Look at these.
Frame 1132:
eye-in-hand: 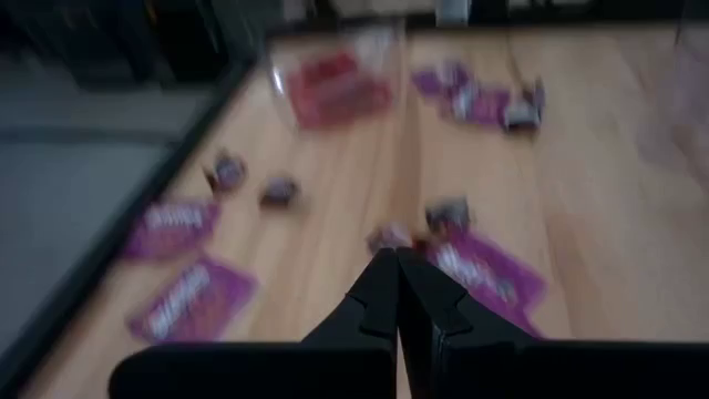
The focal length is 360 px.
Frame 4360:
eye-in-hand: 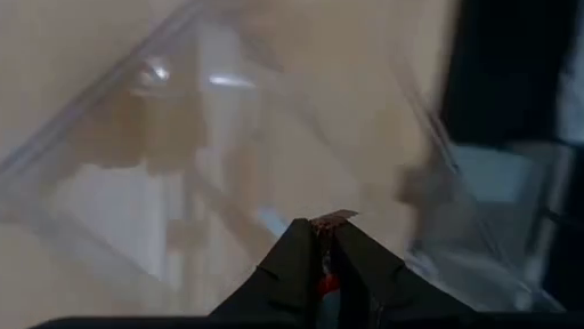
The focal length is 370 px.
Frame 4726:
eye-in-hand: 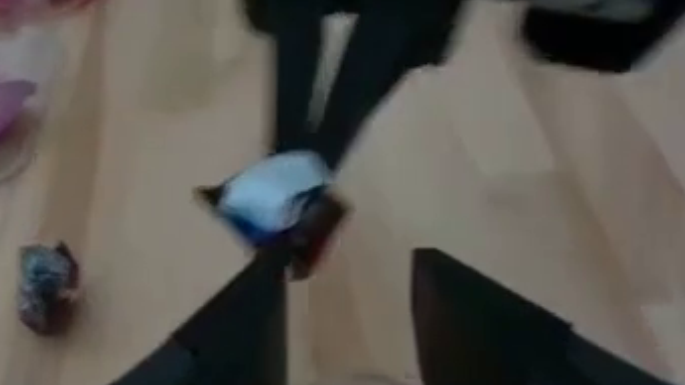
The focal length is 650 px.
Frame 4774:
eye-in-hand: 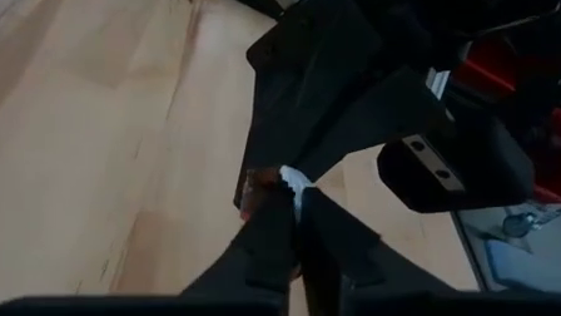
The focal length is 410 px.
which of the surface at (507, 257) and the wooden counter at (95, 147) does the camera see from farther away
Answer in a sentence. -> The surface at (507, 257) is further away.
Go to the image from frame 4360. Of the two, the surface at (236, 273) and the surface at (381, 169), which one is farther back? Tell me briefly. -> The surface at (381, 169).
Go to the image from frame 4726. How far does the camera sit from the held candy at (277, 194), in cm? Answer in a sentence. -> I'd estimate 14.9 centimetres.
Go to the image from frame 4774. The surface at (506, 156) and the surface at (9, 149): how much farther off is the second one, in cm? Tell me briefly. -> Around 6.5 centimetres, I think.
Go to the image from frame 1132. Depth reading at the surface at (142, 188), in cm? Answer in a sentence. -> It's about 37.7 centimetres away.
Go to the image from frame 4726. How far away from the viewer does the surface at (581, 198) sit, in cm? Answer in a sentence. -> Its depth is about 32.8 centimetres.
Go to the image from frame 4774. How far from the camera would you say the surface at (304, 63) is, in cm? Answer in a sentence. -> Its depth is about 14.7 centimetres.
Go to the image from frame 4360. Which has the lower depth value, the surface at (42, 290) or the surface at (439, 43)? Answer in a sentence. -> The nearer one is the surface at (42, 290).
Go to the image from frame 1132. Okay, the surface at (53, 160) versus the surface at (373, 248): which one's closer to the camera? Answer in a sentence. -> The nearer one is the surface at (373, 248).
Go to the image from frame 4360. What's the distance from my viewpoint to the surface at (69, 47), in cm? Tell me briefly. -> About 16.0 centimetres from the camera.
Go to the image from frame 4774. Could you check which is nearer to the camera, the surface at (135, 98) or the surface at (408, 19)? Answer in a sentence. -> Pretty sure it's the surface at (408, 19).
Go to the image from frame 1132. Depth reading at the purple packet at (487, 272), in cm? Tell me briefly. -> Roughly 27.0 centimetres.
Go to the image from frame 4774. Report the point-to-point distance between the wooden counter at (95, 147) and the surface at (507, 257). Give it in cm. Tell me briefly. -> Estimated: 83.6 centimetres.
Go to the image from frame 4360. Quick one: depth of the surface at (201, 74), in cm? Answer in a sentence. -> I'd say 19.0 centimetres.
